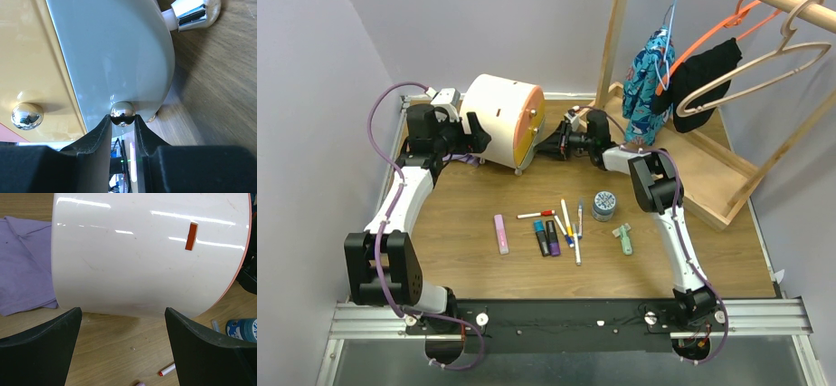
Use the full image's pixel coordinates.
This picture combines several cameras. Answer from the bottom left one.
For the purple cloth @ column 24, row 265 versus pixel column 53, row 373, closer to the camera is pixel column 53, row 373.
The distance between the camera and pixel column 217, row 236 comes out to fourteen centimetres.
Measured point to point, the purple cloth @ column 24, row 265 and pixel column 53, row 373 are twenty-five centimetres apart.
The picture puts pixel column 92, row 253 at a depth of thirteen centimetres.
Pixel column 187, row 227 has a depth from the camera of thirteen centimetres.
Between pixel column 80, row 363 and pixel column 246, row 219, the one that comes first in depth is pixel column 246, row 219.
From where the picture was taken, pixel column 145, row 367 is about thirty-three centimetres away.
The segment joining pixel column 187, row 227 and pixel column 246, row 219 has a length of six centimetres.
